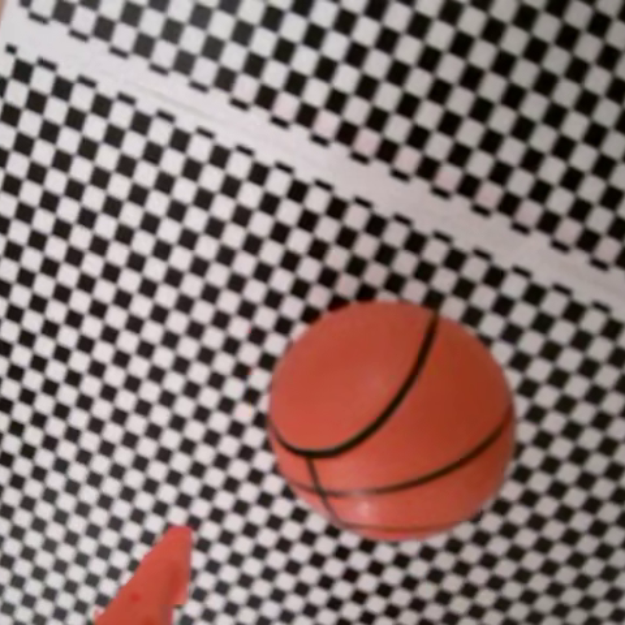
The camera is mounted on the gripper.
Determine whether the basketball is narrower than 20 mm.
nope

The basketball is how far from the camera? A rough figure will do.
94 mm

